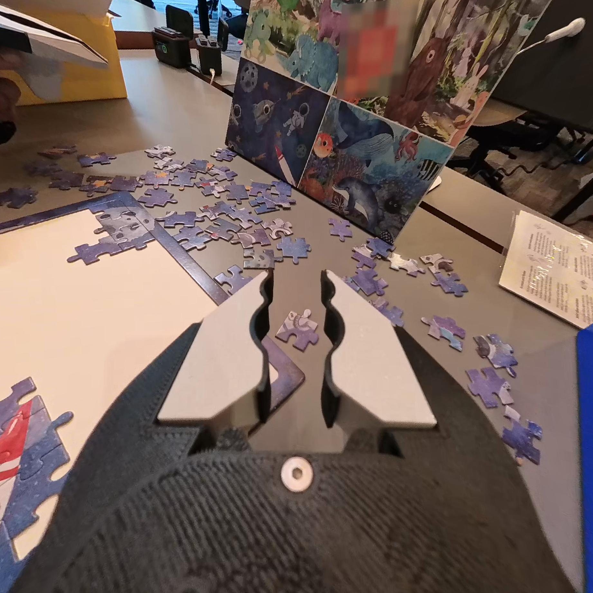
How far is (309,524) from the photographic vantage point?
44 mm

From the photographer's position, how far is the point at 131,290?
8.89 inches

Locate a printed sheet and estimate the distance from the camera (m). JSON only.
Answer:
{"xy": [557, 270], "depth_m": 0.330}

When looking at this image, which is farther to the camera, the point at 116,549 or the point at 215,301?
the point at 215,301

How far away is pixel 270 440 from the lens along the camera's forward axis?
0.172m

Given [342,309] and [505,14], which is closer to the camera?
[342,309]

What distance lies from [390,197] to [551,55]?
0.535 ft

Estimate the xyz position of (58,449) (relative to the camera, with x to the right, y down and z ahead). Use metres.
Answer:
(-0.139, 0.089, 0.153)

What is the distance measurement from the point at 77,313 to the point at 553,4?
46.2 cm

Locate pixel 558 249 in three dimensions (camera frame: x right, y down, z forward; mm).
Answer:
(368, -67, 360)

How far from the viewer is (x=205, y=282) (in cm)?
24.1

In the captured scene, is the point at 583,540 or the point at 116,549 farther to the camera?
the point at 583,540

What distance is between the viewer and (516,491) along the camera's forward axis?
0.167 feet

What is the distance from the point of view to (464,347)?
0.239 meters

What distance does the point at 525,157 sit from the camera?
99.66 inches

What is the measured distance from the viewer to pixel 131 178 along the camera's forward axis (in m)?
0.321

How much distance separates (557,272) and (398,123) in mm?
276

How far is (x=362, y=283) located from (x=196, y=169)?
273 mm
